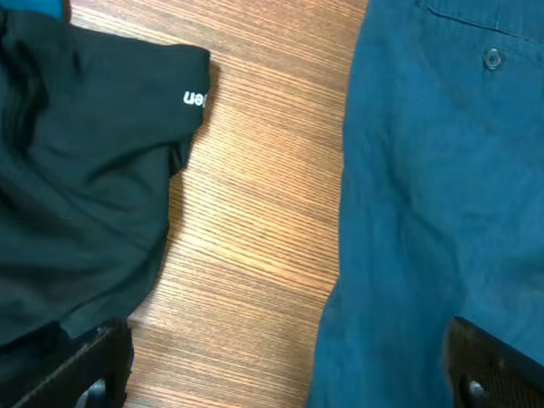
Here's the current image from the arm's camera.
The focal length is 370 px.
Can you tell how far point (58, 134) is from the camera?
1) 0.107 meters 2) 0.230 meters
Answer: 2
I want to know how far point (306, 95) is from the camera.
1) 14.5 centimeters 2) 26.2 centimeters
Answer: 2
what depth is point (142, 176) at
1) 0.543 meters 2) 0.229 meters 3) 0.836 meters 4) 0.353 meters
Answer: 2
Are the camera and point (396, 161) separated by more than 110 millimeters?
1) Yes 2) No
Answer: 1
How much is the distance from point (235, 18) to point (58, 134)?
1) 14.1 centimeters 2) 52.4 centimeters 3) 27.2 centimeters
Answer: 1
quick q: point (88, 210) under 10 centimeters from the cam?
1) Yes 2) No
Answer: 2
